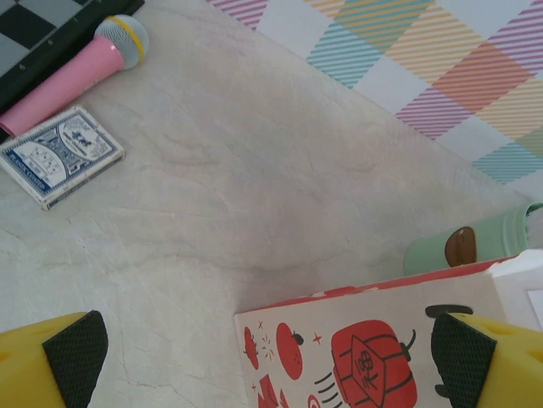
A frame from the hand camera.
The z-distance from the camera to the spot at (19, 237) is 28.7 cm.
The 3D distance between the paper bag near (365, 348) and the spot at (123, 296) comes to 22.9 cm.
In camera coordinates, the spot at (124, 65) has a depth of 36.1 cm.
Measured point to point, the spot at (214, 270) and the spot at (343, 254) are 16.7 cm apart.
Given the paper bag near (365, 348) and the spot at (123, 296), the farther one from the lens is the spot at (123, 296).
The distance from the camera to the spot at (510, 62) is 43.2 cm.
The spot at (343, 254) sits 41.8 cm from the camera.
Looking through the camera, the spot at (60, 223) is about 30.4 cm away.
